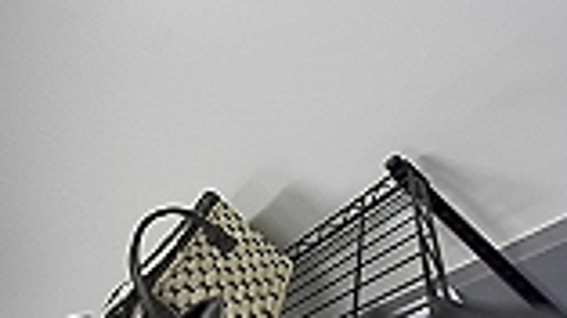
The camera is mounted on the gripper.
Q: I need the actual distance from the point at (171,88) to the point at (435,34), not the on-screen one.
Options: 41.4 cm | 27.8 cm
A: 41.4 cm
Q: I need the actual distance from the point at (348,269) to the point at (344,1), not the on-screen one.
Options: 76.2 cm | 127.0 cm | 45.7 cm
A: 45.7 cm
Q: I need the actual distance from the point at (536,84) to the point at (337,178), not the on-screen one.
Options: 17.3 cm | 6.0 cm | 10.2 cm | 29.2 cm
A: 29.2 cm
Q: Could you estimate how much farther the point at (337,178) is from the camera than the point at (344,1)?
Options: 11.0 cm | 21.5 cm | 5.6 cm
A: 11.0 cm
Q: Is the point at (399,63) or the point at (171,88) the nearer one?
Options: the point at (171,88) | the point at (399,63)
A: the point at (399,63)
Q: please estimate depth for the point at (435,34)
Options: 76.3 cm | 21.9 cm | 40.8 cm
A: 40.8 cm
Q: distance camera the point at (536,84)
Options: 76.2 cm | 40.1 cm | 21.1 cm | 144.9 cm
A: 40.1 cm
